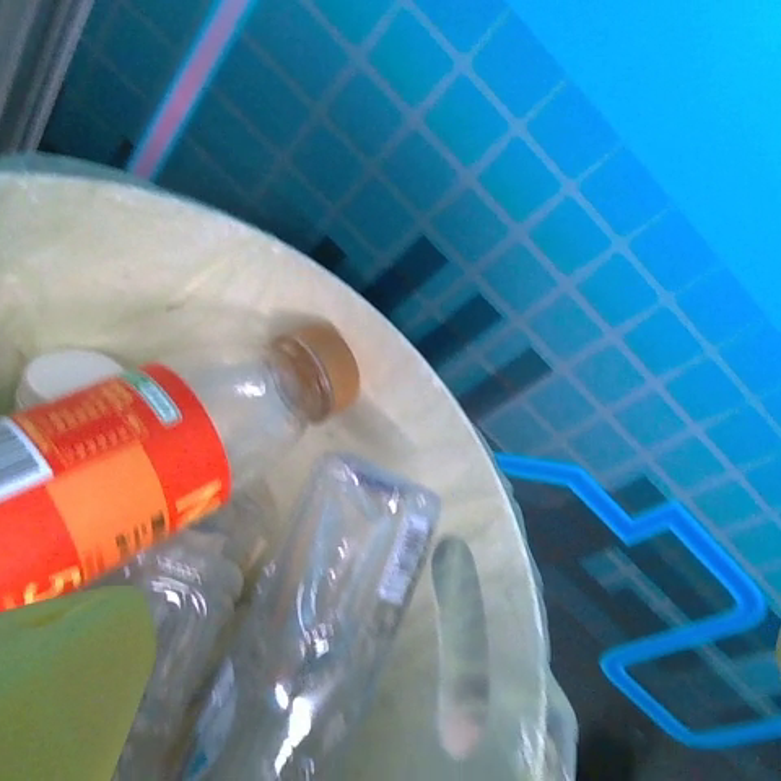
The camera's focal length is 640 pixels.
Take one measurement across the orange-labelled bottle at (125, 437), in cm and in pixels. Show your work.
Real span ~ 5.6 cm
Edges: (104, 379), (163, 537)
Span in the image = sqrt((163 - 104)**2 + (537 - 379)**2) = 169 px
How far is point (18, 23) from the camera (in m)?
0.314
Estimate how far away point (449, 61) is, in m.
0.289
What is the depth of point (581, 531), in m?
0.426
